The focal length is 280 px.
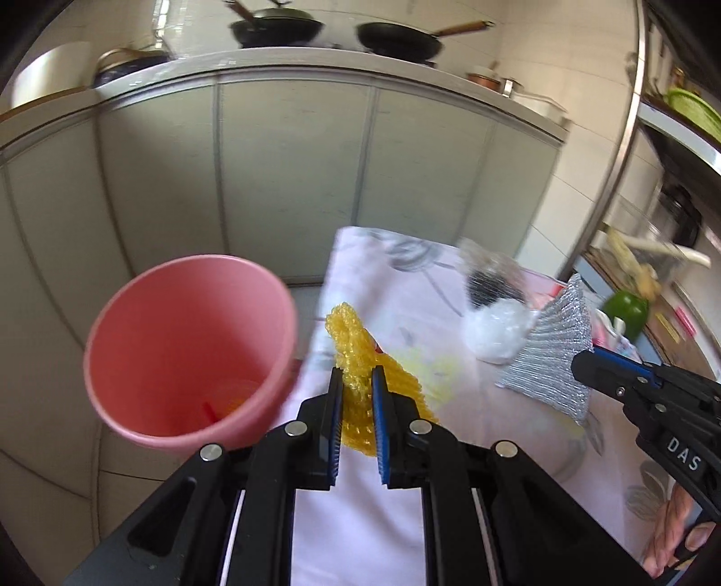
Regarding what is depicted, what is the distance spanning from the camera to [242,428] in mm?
172

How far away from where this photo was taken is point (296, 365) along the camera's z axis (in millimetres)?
220

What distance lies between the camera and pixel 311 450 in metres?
0.074

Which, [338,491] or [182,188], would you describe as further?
[182,188]

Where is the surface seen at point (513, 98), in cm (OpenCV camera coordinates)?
(63.0, -83.9, 76.2)

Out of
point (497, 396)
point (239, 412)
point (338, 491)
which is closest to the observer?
point (338, 491)

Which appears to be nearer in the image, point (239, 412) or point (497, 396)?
point (239, 412)

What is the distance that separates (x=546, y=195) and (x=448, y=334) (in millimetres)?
1027

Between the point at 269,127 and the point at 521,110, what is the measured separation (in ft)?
2.536

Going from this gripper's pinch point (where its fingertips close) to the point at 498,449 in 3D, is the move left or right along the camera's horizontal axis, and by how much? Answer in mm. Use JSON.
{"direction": "right", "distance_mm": 40}

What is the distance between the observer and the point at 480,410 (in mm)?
215

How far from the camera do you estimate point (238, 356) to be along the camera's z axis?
1.264 ft

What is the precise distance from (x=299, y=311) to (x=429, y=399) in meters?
0.740

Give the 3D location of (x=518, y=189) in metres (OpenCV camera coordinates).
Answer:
(0.603, -0.436, 0.861)

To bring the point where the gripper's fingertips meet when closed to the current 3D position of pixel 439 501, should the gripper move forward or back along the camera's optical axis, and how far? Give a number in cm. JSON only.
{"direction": "back", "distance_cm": 8.0}

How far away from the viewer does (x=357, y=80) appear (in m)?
0.528

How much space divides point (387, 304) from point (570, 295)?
0.186 meters

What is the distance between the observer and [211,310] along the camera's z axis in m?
0.328

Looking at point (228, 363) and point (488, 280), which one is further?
point (228, 363)

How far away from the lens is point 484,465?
66mm

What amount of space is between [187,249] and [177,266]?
57.8cm

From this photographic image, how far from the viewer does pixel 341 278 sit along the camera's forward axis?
0.303m

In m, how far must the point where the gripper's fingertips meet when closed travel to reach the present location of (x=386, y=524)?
0.110

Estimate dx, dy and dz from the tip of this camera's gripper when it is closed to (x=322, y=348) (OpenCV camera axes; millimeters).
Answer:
(-30, 1, 99)

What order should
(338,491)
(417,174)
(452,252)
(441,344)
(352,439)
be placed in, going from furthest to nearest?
1. (417,174)
2. (452,252)
3. (441,344)
4. (338,491)
5. (352,439)

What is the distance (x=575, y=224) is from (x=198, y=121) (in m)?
1.255

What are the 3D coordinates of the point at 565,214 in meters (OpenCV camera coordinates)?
(0.797, -0.351, 0.811)
